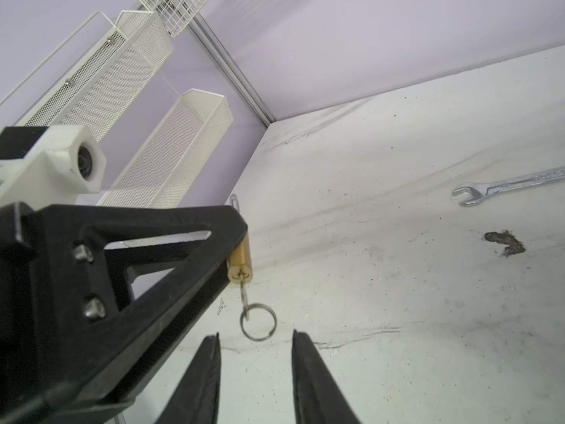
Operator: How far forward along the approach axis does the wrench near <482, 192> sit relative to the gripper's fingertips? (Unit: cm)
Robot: The wrench near <482, 192>: 19.5 centimeters.
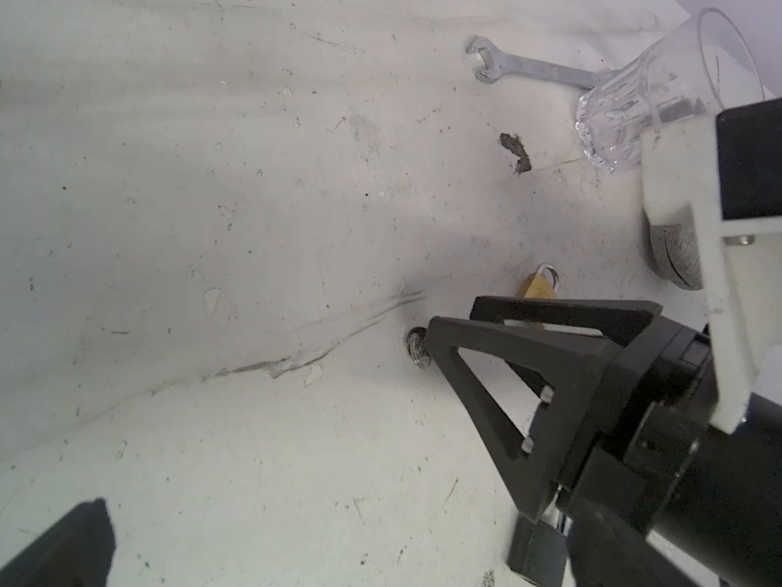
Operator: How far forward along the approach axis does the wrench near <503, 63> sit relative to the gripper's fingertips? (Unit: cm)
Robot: The wrench near <503, 63>: 28.4 centimeters.
